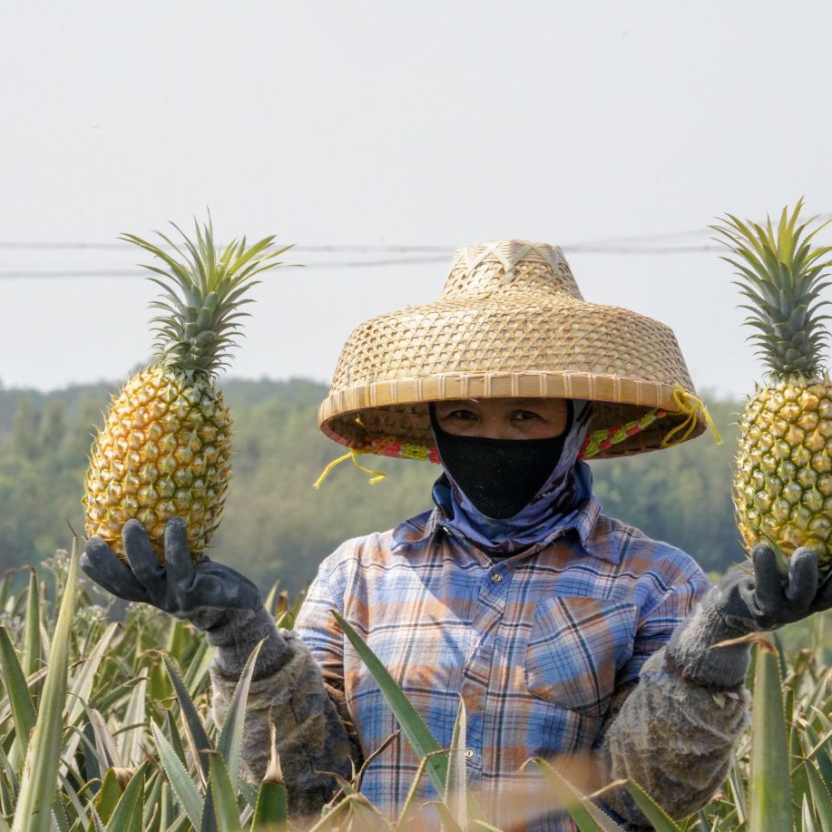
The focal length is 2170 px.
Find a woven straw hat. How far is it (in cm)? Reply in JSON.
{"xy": [511, 357], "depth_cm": 248.1}
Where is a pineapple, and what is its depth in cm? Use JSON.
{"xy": [795, 399], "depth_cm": 218.7}
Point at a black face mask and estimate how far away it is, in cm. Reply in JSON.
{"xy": [499, 467], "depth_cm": 253.5}
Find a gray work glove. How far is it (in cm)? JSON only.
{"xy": [762, 608], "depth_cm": 216.2}
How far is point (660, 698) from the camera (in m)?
2.31
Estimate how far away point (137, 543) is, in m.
2.26
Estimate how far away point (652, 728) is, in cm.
231.9
